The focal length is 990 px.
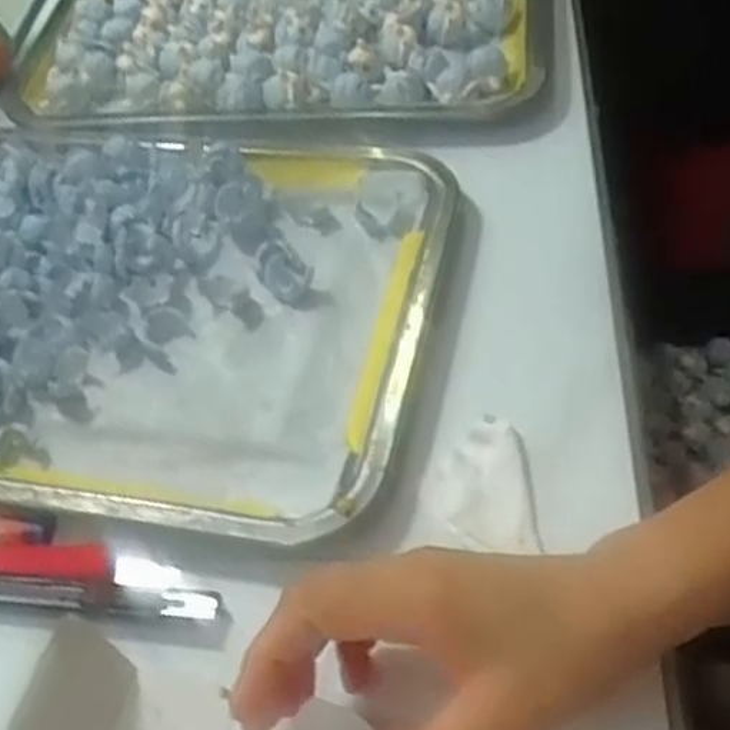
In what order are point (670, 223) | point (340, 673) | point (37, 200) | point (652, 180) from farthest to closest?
point (670, 223)
point (652, 180)
point (37, 200)
point (340, 673)

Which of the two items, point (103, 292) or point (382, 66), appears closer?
point (103, 292)

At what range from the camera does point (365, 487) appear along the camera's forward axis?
1.365ft

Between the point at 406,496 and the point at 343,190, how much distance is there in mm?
209

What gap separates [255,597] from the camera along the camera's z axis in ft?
1.34

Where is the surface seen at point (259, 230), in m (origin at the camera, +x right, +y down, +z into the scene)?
(-0.059, -0.075, 0.550)

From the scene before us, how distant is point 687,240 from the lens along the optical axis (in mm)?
1335

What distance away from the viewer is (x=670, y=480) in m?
0.81

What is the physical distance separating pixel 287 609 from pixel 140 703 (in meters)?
0.11

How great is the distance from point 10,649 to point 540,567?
0.22 m

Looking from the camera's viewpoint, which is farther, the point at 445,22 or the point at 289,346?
the point at 445,22

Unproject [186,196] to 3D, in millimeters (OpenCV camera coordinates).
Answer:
(-101, -96, 560)

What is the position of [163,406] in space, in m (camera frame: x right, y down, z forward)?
(-0.099, 0.020, 0.485)

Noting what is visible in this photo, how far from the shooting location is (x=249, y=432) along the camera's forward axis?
18.63 inches

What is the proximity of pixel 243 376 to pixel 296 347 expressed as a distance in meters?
0.03

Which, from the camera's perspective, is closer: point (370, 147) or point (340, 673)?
point (340, 673)

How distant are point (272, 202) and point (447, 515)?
0.740ft

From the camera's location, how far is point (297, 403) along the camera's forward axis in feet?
1.56

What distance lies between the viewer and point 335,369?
18.89 inches

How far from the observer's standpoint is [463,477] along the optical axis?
43.5 cm

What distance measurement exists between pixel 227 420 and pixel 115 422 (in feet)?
0.18

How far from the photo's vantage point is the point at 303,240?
0.55m

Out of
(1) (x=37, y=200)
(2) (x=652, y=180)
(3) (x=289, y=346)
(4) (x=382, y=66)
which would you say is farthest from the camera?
(2) (x=652, y=180)
